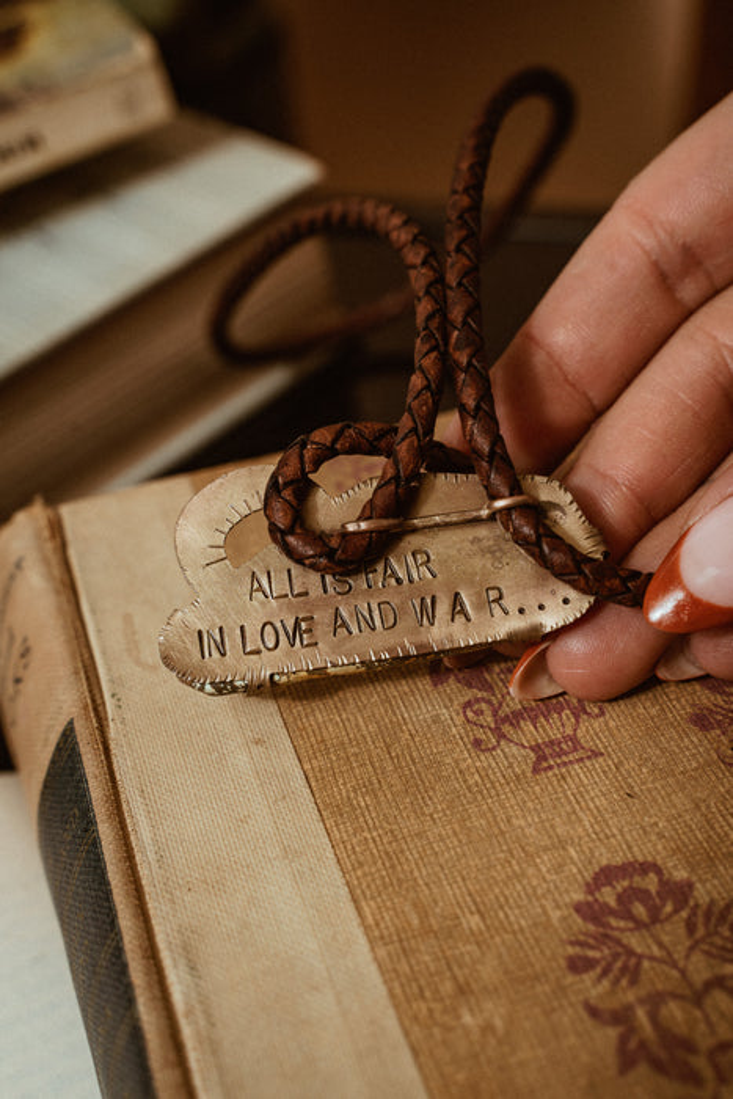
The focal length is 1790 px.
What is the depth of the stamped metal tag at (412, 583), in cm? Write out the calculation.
Opposite edges: (176, 552), (602, 552)
True size ≈ 5.7 cm
Apparent size = 602 - 176 = 426 px
Distance from the camera = focal length · true size / apparent size = 1790 · 5.7 / 426 = 24.0 cm
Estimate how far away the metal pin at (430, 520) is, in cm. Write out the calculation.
Opposite edges: (344, 532), (538, 502)
True size ≈ 2.6 cm
Apparent size = √((538 - 344)² + (532 - 502)²) = 196 px
Distance from the camera = focal length · true size / apparent size = 1790 · 2.6 / 196 = 23.7 cm
